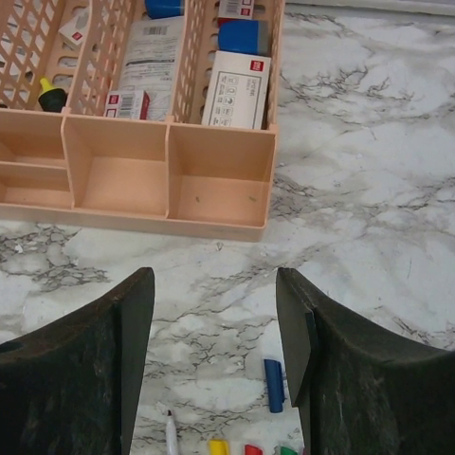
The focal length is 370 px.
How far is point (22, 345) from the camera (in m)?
0.075
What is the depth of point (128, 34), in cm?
40.1
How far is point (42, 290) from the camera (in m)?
0.331
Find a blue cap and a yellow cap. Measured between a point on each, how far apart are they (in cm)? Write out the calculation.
Blue cap: pixel (242, 37), depth: about 38.4 cm
Yellow cap: pixel (45, 85), depth: about 37.2 cm
Gap across the image: about 20.5 cm
Depth gap = 38.4 - 37.2 = 1.2 cm
Straight-line distance = sqrt(gap across the image^2 + depth gap^2) = sqrt(20.5^2 + 1.2^2) = 20.5 cm
